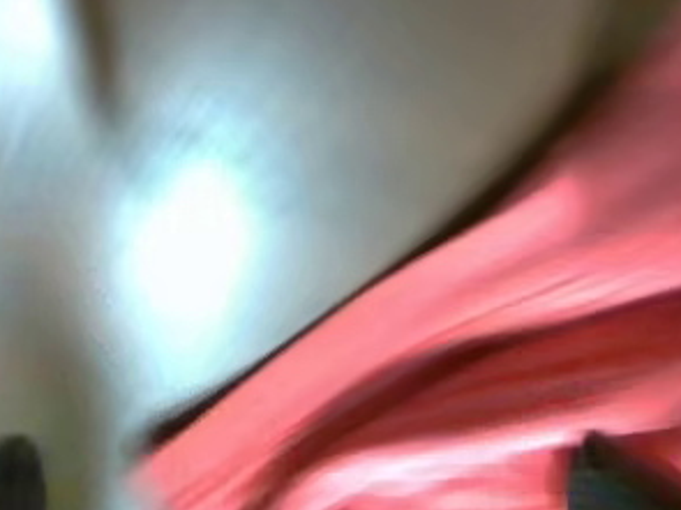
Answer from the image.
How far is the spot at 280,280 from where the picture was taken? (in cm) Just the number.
13.1

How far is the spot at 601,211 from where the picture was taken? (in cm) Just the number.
11.9

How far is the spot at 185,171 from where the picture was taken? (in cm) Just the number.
11.4

